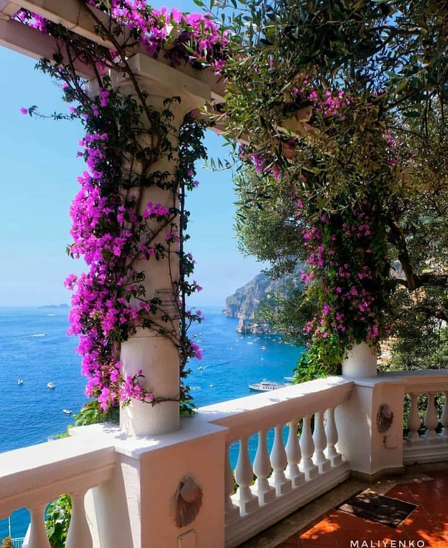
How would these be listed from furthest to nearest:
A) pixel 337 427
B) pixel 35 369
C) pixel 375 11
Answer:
pixel 35 369 > pixel 337 427 > pixel 375 11

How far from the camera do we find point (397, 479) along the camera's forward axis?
3.29 meters

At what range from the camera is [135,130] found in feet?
6.28

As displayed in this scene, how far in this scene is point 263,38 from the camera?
144cm

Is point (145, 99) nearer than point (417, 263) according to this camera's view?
Yes

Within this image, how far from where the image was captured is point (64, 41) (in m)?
1.81

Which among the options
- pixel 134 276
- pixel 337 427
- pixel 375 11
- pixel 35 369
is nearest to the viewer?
pixel 375 11

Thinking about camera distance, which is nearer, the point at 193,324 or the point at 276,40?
the point at 276,40

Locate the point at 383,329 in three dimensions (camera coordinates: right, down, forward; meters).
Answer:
(1.30, 0.45, 3.43)

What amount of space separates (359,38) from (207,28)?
100 cm

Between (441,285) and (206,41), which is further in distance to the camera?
(441,285)

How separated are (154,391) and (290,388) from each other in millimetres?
1376

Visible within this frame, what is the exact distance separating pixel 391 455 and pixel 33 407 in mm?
15055

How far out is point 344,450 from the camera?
337 cm

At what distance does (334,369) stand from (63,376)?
13810 mm

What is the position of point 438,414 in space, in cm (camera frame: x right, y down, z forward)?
(313, 206, 617)

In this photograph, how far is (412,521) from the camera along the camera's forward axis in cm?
265

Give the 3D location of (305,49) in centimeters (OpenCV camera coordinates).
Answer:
(26, -71, 133)

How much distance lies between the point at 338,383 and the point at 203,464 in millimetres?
1579

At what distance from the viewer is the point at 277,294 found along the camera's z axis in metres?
6.32

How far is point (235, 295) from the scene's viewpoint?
1579 centimetres

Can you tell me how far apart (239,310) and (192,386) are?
11907 mm

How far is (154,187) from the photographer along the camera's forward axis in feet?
6.53
